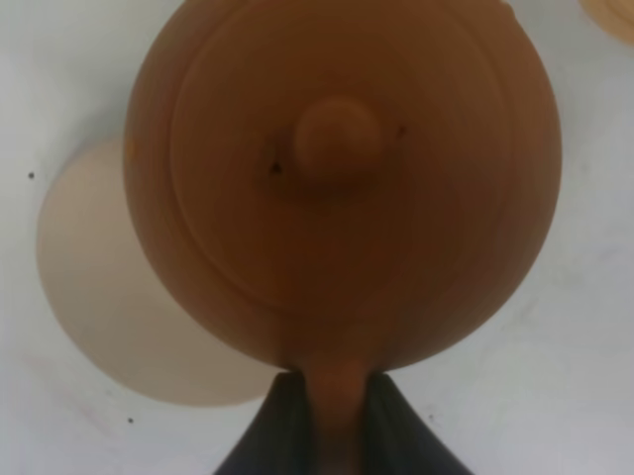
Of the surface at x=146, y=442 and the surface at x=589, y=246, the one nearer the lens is the surface at x=589, y=246.
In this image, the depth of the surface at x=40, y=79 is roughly 8.2 inches.
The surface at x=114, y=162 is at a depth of 8.2 inches.
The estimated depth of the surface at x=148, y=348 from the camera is 9.0 inches.
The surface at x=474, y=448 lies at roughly 9.2 inches from the camera.
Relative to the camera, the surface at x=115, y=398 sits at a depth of 9.8 inches.
